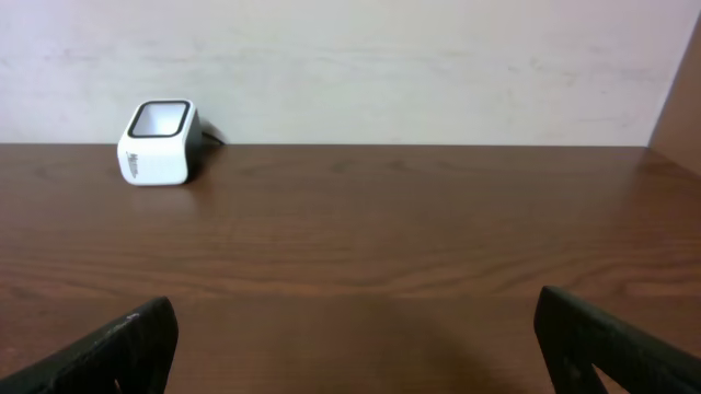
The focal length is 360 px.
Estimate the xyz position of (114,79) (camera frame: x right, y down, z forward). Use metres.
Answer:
(-0.364, -0.182, 0.550)

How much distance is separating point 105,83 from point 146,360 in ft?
2.027

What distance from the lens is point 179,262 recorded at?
361mm

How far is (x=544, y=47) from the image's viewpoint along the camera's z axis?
1.741ft

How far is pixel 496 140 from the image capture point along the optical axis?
609mm

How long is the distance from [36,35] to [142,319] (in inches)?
25.70

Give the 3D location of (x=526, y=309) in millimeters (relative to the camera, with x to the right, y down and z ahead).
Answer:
(157, 100, 310)

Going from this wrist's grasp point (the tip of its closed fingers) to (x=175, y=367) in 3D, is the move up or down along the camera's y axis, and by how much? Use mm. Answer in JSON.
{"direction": "down", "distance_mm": 93}

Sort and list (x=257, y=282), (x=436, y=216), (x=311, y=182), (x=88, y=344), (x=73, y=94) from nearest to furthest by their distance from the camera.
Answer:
(x=88, y=344)
(x=257, y=282)
(x=436, y=216)
(x=311, y=182)
(x=73, y=94)

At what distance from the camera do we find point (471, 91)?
56.4 centimetres

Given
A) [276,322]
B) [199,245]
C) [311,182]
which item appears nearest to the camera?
[276,322]

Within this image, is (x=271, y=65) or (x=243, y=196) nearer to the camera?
(x=243, y=196)

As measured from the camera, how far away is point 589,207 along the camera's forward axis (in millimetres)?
453

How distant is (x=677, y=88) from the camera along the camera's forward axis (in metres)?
0.558

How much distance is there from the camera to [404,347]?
0.278 m

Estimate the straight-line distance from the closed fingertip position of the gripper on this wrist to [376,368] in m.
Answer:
0.193

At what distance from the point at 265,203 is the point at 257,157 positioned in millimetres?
143

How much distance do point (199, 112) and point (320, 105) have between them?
198 millimetres

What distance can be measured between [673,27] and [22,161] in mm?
1012

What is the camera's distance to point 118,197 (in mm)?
466

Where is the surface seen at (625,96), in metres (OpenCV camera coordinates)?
(0.453, -0.161, 0.572)

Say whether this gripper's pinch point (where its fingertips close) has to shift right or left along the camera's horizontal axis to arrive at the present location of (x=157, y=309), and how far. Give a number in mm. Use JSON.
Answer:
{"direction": "left", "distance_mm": 47}

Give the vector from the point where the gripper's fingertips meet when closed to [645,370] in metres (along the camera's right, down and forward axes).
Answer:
(0.052, -0.004, -0.034)

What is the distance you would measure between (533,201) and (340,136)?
1.024 ft

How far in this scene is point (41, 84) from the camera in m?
0.554

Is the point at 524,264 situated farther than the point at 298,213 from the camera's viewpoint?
No
